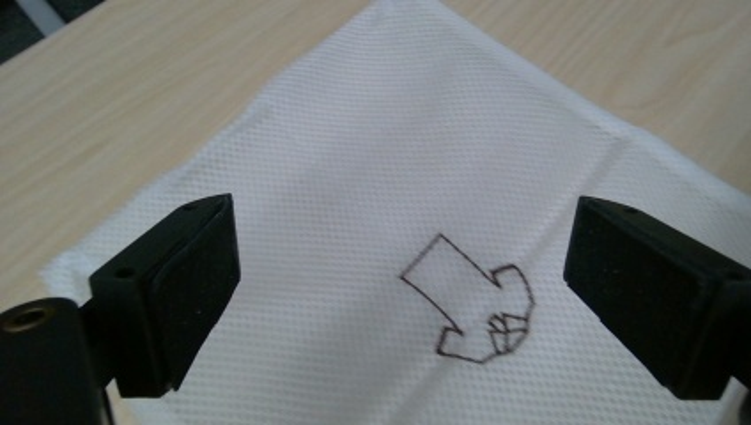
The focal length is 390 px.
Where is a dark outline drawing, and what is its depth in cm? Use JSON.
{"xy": [498, 317], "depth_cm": 19.6}
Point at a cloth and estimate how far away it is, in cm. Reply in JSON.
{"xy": [408, 162], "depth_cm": 23.4}
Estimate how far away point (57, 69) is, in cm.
27.1
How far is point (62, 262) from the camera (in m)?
0.215
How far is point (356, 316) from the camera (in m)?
0.201
